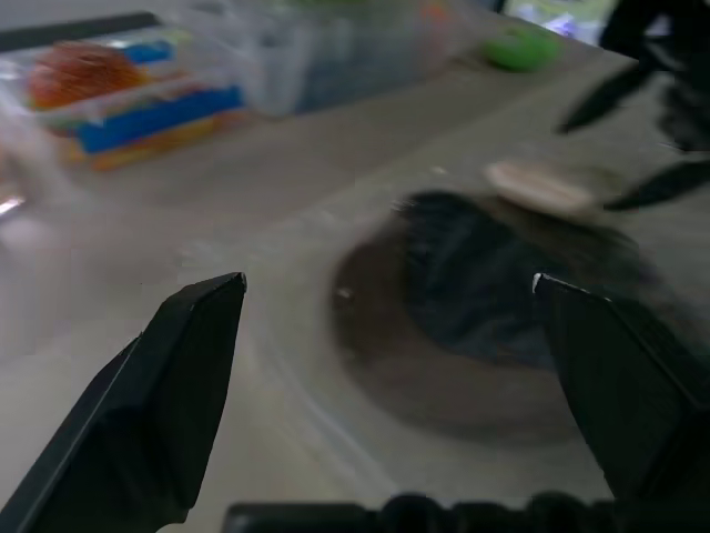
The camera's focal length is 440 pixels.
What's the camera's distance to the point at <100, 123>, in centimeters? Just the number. 31.8
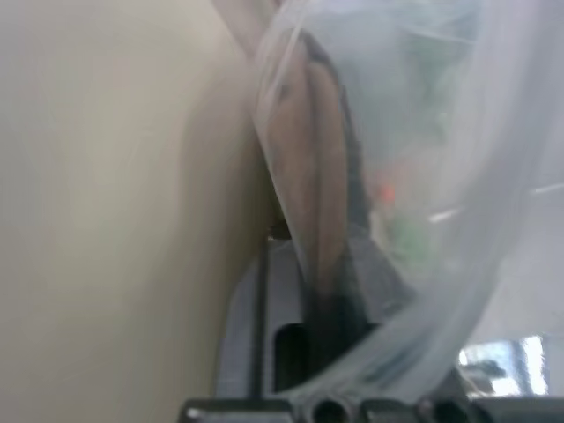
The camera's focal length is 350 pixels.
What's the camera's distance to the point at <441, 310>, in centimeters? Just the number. 7.9
